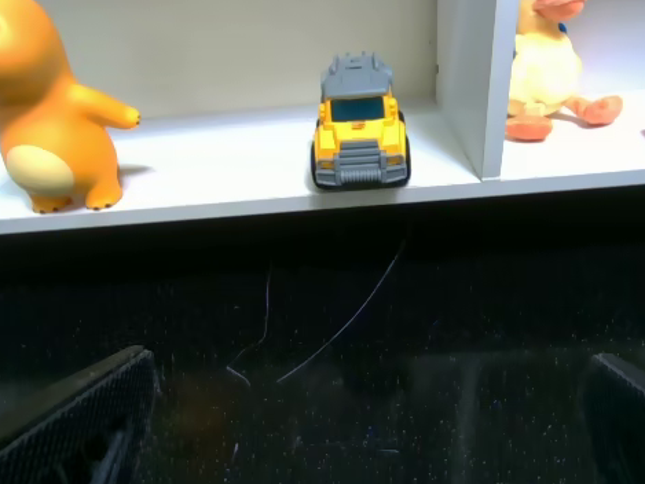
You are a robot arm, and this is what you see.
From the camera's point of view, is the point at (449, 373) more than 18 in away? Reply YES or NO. NO.
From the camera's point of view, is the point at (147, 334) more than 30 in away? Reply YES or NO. NO.
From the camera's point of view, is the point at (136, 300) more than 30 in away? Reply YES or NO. NO.
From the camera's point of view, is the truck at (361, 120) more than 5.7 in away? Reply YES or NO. YES.
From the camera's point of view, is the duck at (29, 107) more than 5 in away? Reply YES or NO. YES.
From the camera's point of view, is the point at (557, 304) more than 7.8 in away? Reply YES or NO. YES.
